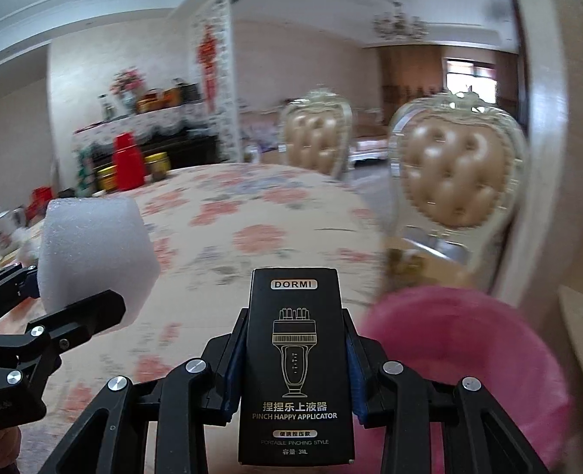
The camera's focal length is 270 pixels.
From the lens, the pink bin at <476, 355> is about 0.25 m away.
Looking at point <114, 113> and the black box at <296, 368>, the one further back is point <114, 113>.
The camera sees point <272, 160> at a depth of 2.85 m.
The distance from the camera to point <365, 32> is 3.61 m.
Between point <260, 77> and point <148, 125>, the one lying at greater depth is point <260, 77>.
Measured from the camera, point <217, 197> is 0.69 m away.
In this image, the depth of point <406, 368> is roughly 0.07 m.
